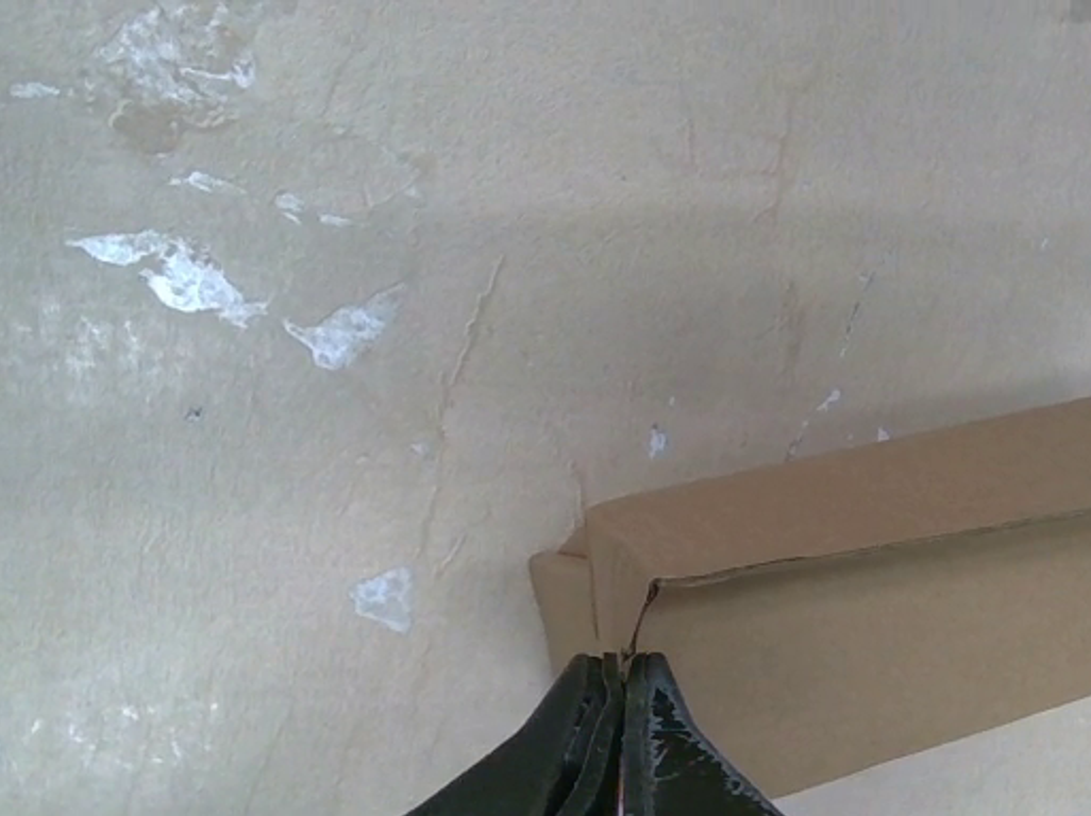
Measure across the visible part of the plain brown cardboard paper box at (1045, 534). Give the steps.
Real size ≈ 6.2 cm
Opposite edges: (1019, 413), (1080, 695)
Size in pixels = sqrt((1080 - 1019)^2 + (695 - 413)^2) = 289 px
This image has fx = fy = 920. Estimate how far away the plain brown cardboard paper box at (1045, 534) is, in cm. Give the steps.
Depth = focal length * real size / size in pixels = 920 * 6.2 / 289 = 19.7 cm
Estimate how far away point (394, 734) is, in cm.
25.1
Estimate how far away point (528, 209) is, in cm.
23.8
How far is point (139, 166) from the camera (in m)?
0.212
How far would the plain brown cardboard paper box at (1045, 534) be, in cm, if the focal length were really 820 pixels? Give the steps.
Depth = focal length * real size / size in pixels = 820 * 6.2 / 289 = 17.6 cm
